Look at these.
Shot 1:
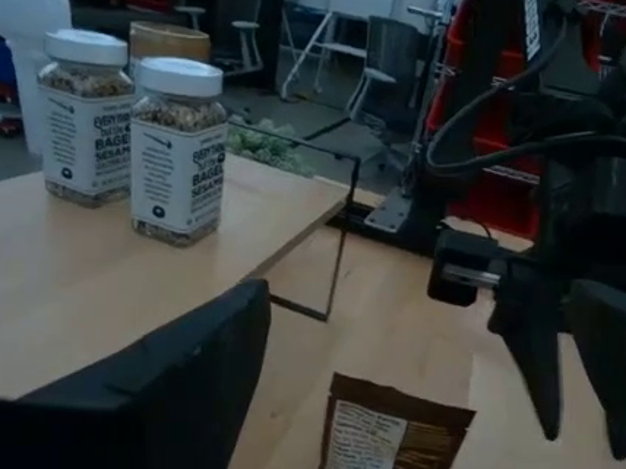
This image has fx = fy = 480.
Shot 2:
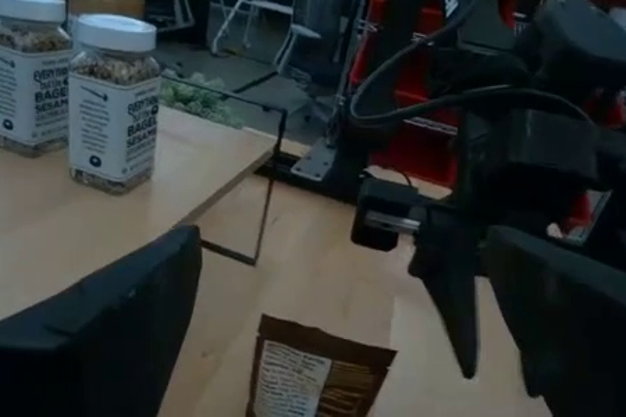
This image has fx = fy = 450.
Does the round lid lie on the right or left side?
left
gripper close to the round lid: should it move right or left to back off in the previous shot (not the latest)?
right
